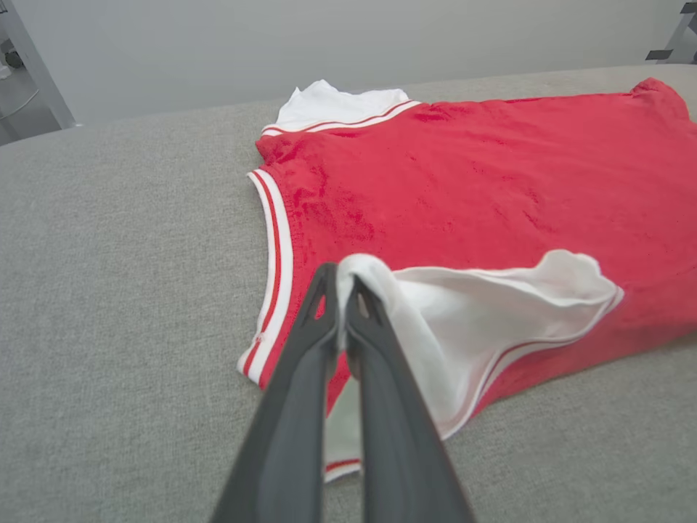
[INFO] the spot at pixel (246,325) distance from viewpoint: 8 inches
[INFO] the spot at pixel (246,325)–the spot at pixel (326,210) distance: 4 inches
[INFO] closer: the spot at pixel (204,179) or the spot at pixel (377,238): The spot at pixel (377,238)
